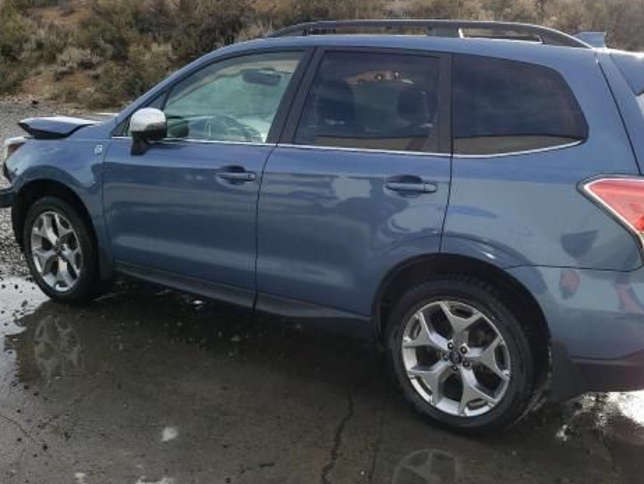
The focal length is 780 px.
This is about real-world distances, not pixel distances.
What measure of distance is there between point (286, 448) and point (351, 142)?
1491 mm

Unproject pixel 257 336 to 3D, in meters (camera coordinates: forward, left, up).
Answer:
(4.88, 0.40, -0.59)

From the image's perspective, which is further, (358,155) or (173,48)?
(173,48)

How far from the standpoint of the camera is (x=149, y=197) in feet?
15.2

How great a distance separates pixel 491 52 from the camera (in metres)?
3.56

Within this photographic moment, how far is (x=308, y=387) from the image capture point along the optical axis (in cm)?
420

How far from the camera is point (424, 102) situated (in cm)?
368

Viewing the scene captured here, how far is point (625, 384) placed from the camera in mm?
3221

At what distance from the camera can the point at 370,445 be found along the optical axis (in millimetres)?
3588

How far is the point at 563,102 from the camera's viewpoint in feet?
10.9

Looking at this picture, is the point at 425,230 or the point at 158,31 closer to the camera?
the point at 425,230

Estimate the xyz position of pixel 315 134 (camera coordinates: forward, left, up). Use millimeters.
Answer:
(4003, 32, 554)

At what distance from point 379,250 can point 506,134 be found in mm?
791

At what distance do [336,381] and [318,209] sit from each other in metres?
1.01

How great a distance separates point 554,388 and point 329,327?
118 cm

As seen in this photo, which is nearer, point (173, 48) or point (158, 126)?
point (158, 126)

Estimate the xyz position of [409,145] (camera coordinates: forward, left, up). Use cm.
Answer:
(366, -41, 46)

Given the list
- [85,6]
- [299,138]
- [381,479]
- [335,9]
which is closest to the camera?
[381,479]

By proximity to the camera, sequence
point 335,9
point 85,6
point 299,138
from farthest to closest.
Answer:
1. point 85,6
2. point 335,9
3. point 299,138

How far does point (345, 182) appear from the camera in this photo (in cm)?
375

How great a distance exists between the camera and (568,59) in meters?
3.38

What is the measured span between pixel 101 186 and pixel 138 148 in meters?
0.39

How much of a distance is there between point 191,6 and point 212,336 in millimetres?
17913
